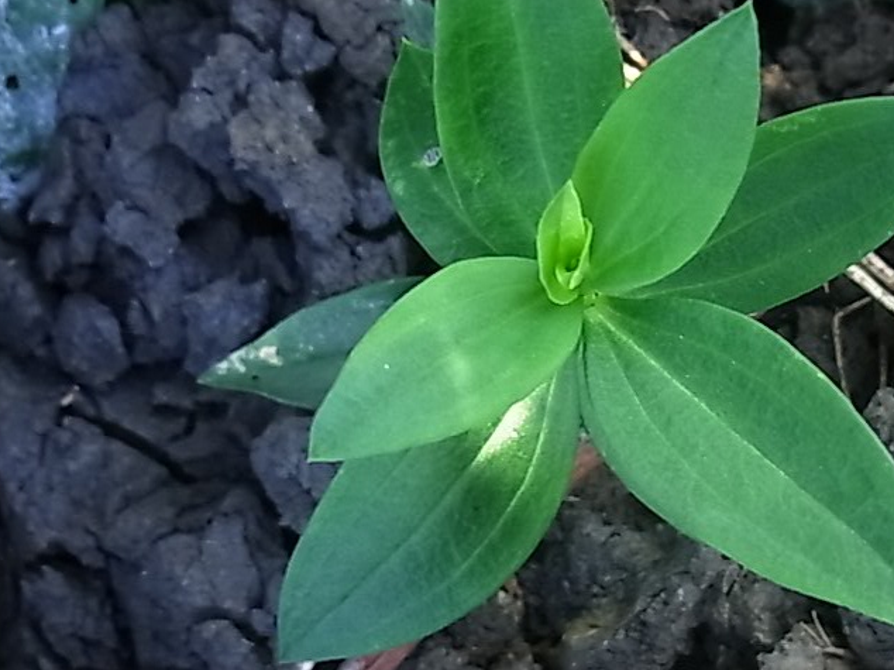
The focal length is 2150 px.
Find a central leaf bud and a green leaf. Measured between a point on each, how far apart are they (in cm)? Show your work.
Central leaf bud: pixel (563, 246), depth ≈ 24.4 cm
Green leaf: pixel (513, 48), depth ≈ 25.0 cm
Offset across the image ≈ 2.4 cm
Depth offset = 25.0 - 24.4 = 0.6 cm
Straight-line distance = √(offset across the image² + depth offset²) = √(2.4² + 0.6²) = 2.5 cm
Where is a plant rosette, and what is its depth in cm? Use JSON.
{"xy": [592, 306], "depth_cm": 25.2}
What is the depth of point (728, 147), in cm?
23.4
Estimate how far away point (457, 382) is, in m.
0.230
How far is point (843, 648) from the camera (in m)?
0.275
